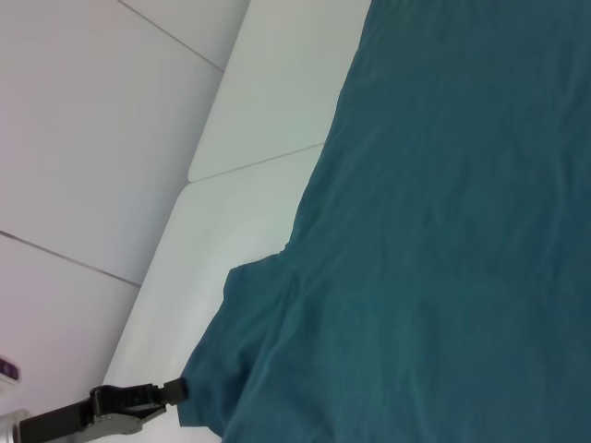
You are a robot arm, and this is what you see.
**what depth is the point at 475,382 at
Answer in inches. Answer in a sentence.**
The point at 475,382 is at a depth of 13.2 inches.

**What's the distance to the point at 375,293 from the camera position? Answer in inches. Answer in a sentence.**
From the viewpoint of this photo, the point at 375,293 is 16.9 inches away.

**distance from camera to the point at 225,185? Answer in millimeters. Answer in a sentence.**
In this image, the depth of the point at 225,185 is roughly 746 millimeters.

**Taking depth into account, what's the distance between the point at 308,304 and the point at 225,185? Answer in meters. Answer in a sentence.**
Between the point at 308,304 and the point at 225,185, the distance is 0.309 meters.

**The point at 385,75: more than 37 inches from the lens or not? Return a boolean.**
False

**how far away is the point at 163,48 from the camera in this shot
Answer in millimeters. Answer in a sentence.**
The range from the camera to the point at 163,48 is 884 millimeters.

